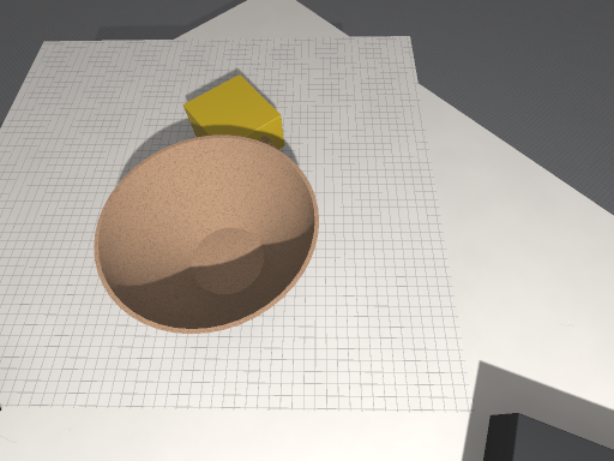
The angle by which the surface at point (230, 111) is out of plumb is 90 deg.
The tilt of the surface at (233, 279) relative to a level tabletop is 0 deg.
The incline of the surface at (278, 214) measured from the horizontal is 54 deg.
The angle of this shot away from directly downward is 28 deg.
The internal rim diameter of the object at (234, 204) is 16 cm.
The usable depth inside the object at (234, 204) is 7 cm.
